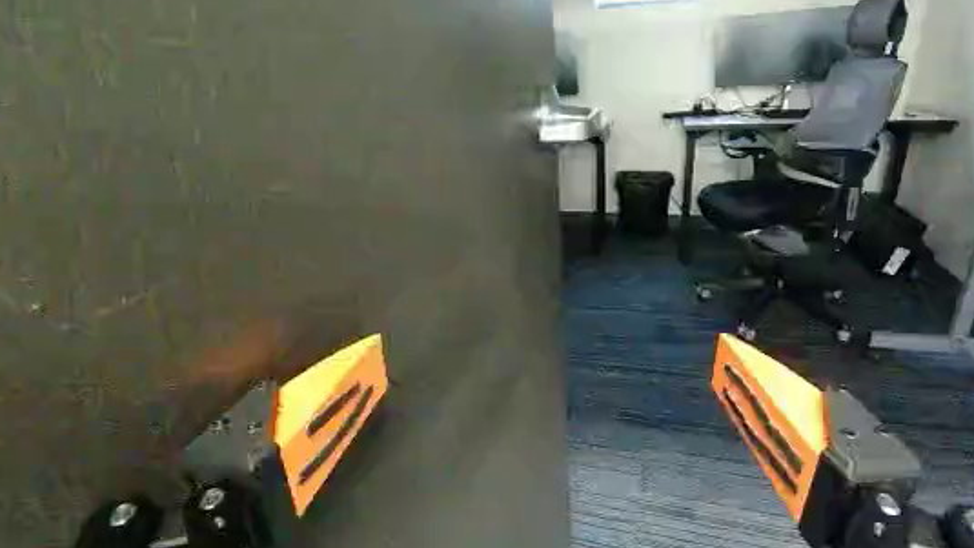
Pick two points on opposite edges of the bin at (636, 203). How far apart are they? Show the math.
Real span ~ 31.5 cm
Edge pixels: (618, 202), (667, 205)
Span in pixels = sqrt((667 - 618)**2 + (205 - 202)**2) = 49 px
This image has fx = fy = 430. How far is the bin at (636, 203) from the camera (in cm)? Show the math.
Depth = focal length * real span / span in pixels = 430 * 31.5 / 49 = 276.4 cm
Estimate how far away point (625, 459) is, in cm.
125.0
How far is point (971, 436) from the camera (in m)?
1.225
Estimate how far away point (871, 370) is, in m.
1.526
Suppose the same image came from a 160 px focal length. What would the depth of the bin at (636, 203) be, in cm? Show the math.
Depth = focal length * real span / span in pixels = 160 * 31.5 / 49 = 102.9 cm
